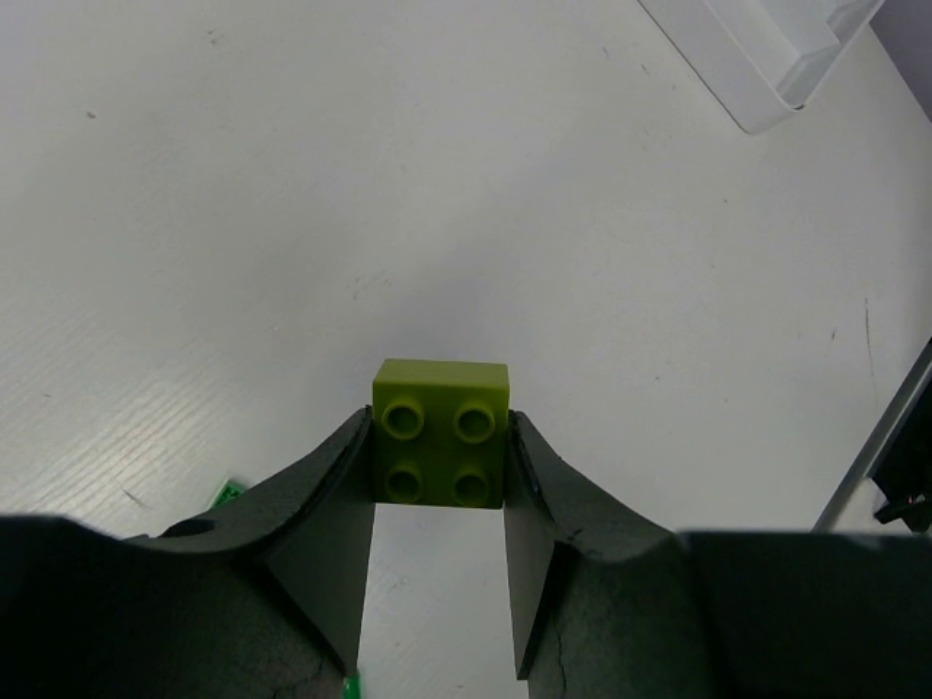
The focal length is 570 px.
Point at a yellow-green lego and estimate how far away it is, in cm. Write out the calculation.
Position in the image: (439, 411)
Opposite edges: (435, 504), (442, 361)
Apparent span = √((442 - 435)² + (504 - 361)²) = 143 px
Physical span ≈ 3.4 cm
Depth = focal length · physical span / apparent span = 570 · 3.4 / 143 = 13.6 cm
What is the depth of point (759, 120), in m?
0.46
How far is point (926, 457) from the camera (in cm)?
50.0
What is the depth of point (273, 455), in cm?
32.3
